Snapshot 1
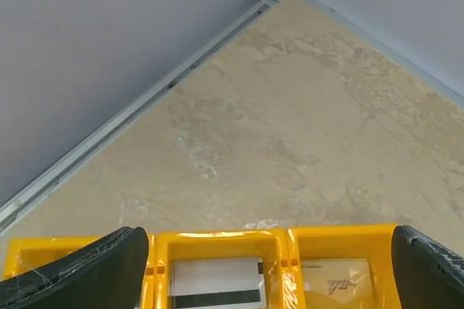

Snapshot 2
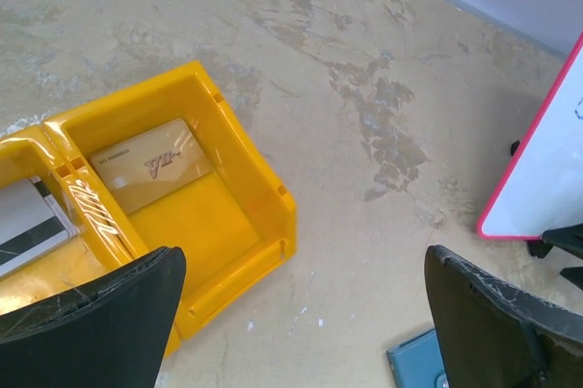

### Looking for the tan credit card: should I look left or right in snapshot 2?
left

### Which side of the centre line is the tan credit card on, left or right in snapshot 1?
right

